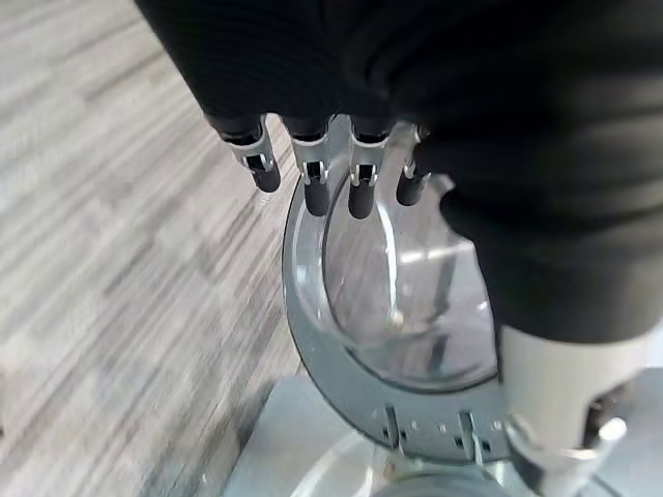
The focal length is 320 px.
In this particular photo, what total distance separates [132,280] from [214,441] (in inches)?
11.82

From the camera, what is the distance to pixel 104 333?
1.543ft

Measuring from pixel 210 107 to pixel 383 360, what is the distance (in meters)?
0.34

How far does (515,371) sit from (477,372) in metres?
0.26

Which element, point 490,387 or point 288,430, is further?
point 288,430

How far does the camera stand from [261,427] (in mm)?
552

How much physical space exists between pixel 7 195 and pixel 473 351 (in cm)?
60.7

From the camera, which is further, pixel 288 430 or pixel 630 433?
pixel 288 430

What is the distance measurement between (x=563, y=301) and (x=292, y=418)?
519 millimetres

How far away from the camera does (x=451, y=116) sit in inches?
2.41

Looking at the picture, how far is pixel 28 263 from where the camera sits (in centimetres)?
42.8

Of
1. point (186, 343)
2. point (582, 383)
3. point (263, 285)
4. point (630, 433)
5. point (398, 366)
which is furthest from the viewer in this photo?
point (263, 285)

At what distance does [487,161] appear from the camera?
6.1 centimetres

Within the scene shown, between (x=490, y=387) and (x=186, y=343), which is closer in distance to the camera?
(x=490, y=387)

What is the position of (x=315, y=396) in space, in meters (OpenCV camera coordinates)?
(-0.037, 0.207, 0.515)

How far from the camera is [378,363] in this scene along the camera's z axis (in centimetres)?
37.8

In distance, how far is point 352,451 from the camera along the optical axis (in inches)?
16.16

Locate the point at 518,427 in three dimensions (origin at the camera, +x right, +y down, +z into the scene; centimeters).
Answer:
(5.3, 4.7, 9.6)

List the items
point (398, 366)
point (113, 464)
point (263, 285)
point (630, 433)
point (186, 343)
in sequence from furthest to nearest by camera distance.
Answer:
point (263, 285)
point (186, 343)
point (113, 464)
point (398, 366)
point (630, 433)

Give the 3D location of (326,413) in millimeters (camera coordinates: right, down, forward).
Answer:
(-17, 216, 474)

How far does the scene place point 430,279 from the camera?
1.148 feet

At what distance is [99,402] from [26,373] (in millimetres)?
94

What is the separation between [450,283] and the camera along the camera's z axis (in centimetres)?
33.9
